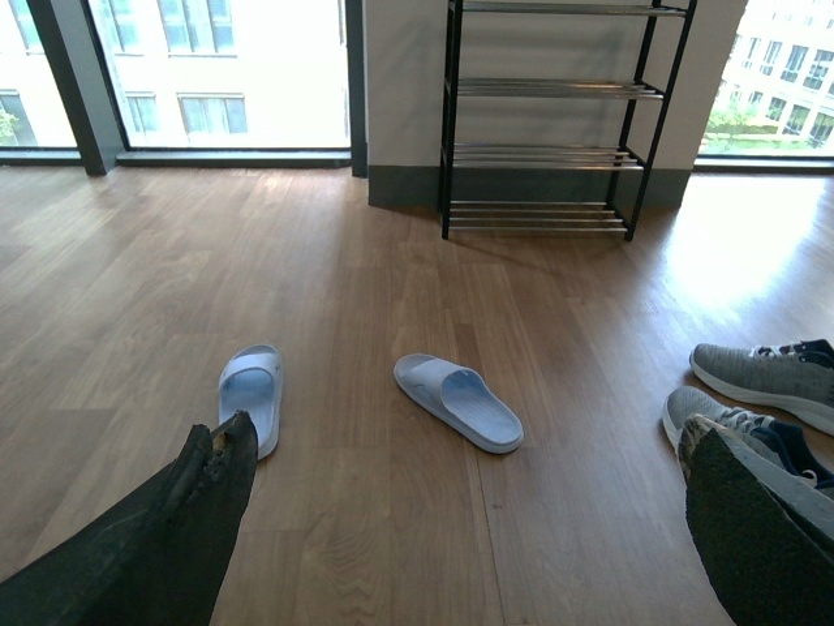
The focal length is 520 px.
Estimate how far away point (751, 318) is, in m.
1.021
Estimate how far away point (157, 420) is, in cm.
77.0
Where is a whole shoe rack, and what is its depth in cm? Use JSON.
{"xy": [601, 215], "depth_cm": 147.7}
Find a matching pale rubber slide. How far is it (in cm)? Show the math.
Pixel: (452, 391)
Opposite edges: (403, 357), (522, 441)
Size in pixels = √((522 - 403)² + (441 - 357)²) = 146 px
Actual size ≈ 23.4 cm
Depth = focal length × actual size / size in pixels = 520 × 23.4 / 146 = 83.3 cm
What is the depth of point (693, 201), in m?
1.571
